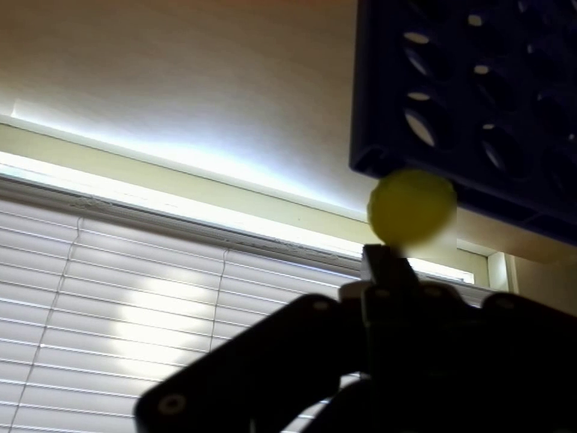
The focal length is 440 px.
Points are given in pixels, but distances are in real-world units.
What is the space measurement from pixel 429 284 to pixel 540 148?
8.9 cm

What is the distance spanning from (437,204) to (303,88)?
0.340 m

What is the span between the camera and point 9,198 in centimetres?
55.7

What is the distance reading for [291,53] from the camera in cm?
41.9

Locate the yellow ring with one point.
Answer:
(413, 207)

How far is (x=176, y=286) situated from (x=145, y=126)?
0.209 metres

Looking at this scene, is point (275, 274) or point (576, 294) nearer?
point (275, 274)

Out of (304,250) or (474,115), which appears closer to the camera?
(474,115)

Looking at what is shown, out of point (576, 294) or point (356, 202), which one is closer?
point (356, 202)

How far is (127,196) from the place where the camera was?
651 millimetres

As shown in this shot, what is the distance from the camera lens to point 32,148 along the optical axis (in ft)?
2.083

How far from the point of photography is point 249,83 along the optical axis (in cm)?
46.4

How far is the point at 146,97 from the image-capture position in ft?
1.655

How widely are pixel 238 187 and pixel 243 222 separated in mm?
57

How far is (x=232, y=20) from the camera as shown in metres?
0.396

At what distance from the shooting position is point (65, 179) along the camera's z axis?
63.5 cm

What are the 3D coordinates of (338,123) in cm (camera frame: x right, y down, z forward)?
(5.7, -10.6, 50.3)

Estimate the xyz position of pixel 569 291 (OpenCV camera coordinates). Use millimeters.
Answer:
(487, 130, 745)
